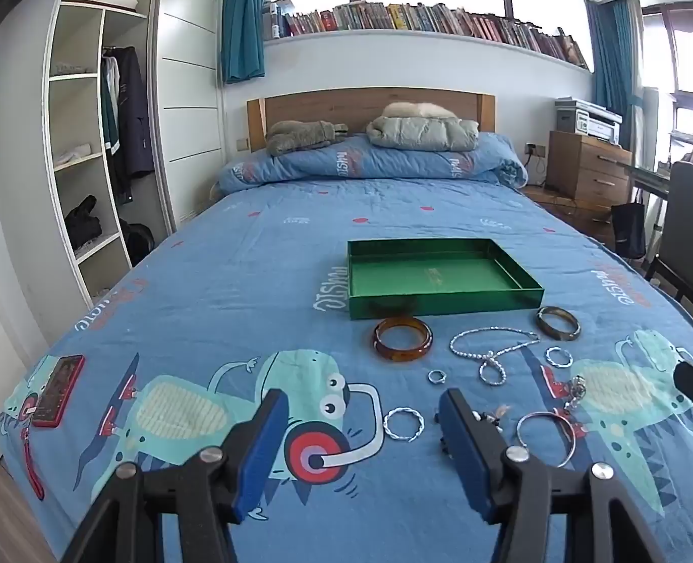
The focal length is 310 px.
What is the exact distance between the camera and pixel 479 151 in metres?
1.352

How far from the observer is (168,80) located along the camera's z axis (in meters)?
1.157

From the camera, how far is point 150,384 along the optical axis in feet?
1.117

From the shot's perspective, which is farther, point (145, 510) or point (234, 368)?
point (234, 368)

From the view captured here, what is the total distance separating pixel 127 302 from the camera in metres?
0.543

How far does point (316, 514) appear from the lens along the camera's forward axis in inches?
7.95

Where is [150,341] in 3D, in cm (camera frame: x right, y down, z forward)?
(-31.8, 8.8, 42.1)

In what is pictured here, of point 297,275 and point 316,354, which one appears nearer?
point 316,354

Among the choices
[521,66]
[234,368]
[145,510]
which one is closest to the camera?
[145,510]

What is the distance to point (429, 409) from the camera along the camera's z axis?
289mm

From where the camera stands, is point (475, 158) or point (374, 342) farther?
point (475, 158)

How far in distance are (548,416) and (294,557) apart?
283 millimetres

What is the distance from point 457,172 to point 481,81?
0.864 metres

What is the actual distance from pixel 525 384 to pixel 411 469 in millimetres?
167

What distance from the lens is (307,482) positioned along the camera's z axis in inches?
9.02

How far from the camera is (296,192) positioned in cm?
122.9

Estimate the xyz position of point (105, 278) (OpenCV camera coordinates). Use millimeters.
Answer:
(-1198, -49, 1192)

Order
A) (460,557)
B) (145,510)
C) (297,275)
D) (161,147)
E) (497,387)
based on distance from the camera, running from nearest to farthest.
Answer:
1. (145,510)
2. (460,557)
3. (497,387)
4. (297,275)
5. (161,147)

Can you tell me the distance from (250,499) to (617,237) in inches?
84.07

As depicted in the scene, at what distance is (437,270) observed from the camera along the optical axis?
0.537 metres

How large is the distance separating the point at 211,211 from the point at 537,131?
2049 millimetres

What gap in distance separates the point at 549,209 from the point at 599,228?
1.501ft

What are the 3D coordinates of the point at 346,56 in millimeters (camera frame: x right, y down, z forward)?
(-22, -1431, 1579)
